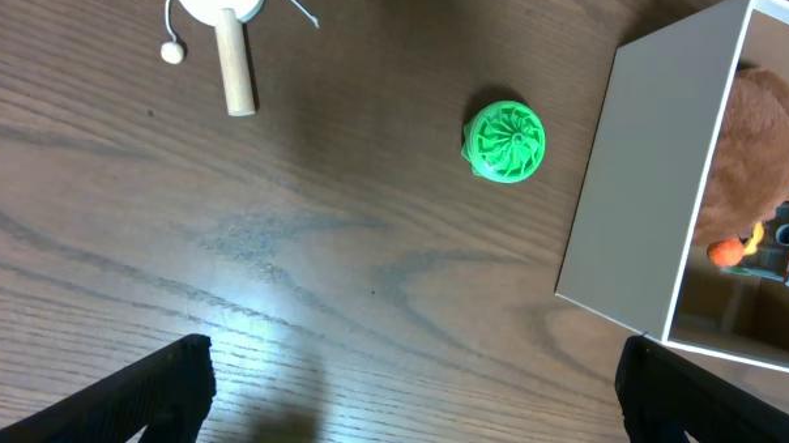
From the hand's current position, the brown plush near 762,154 is to the right.
Horizontally, the green round toy near 503,150 is offset from the gripper to the right.
The gripper's remaining advance to be level with the green round toy near 503,150 is 183 mm.
Along where the gripper points, the separation between its tips and the brown plush near 762,154 is 158 mm.
